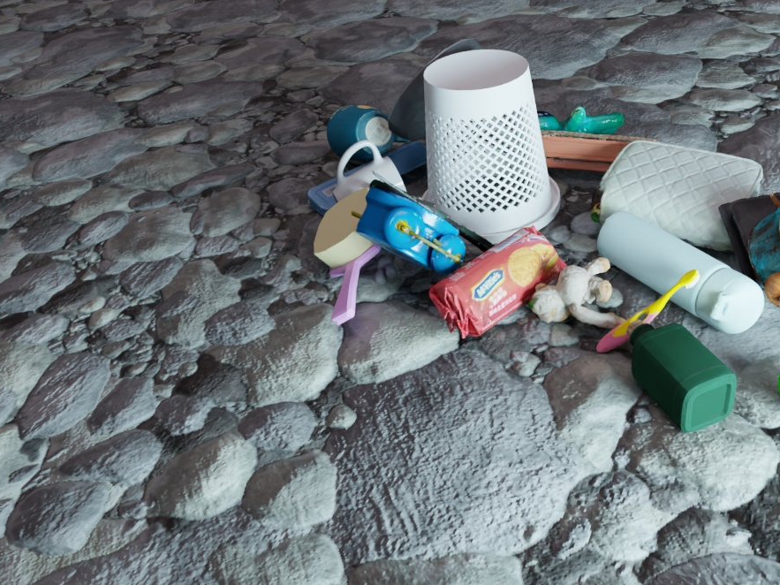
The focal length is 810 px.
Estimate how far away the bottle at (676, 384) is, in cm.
79.9
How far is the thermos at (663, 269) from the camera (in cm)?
91.9
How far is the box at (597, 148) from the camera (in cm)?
115.1
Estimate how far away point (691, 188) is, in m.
1.00
